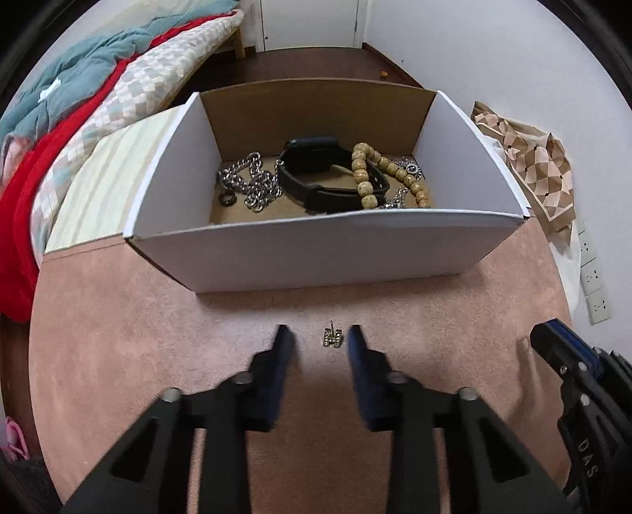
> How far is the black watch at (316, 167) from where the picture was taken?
Its depth is about 7 inches.
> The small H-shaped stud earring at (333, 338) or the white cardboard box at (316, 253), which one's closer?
the white cardboard box
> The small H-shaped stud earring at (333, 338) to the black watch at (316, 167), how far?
Just about 5 inches.
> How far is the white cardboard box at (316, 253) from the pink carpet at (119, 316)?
Around 6 inches.
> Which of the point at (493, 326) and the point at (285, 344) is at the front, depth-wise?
That's the point at (285, 344).
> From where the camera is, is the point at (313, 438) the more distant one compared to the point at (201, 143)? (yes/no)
No.
